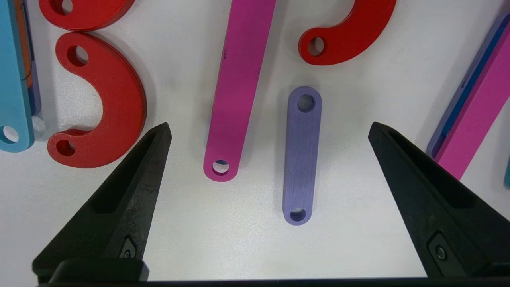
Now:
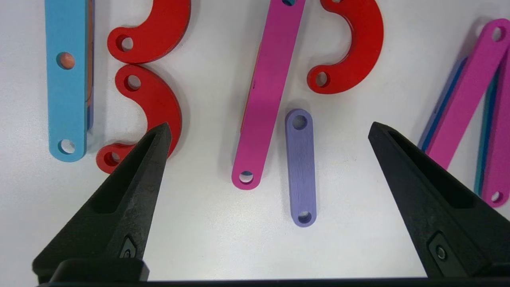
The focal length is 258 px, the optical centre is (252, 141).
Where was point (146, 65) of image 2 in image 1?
[93, 32]
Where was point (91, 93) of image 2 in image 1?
[31, 69]
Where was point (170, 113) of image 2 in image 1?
[128, 92]
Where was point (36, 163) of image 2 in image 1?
out of view
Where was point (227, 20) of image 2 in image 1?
out of view
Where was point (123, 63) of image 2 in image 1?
[64, 31]
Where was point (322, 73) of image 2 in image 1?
[317, 38]
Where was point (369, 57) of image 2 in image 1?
[378, 16]
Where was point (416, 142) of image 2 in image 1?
[436, 125]
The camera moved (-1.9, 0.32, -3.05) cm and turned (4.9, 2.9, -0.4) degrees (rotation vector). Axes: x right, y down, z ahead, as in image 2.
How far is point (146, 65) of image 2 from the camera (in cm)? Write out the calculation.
Same point in image 1: (93, 32)
Lens distortion: small
Corrected for the turn = (93, 32) rotated by (-4.9, -2.9, 0.4) degrees = (81, 53)
Disparity in x = 81 - 146 = -65 px
Pixels from centre = 81 - 252 = -171 px
Depth = (focal length * move right - pixels from centre * move ahead) / disparity = (258 * (-1.9) - (-171) * (-3.05)) / (-65) = (-490.2 - 521.55) / (-65) = -1011.75 / (-65) = 15.6 cm
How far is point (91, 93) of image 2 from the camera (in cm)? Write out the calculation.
Same point in image 1: (31, 69)
Lens distortion: small
Corrected for the turn = (31, 69) rotated by (-4.9, -2.9, 0.4) degrees = (13, 88)
Disparity in x = 13 - 91 = -78 px
Pixels from centre = 13 - 252 = -239 px
Depth = (focal length * move right - pixels from centre * move ahead) / disparity = (258 * (-1.9) - (-239) * (-3.05)) / (-78) = (-490.2 - 728.95) / (-78) = -1219.15 / (-78) = 15.6 cm
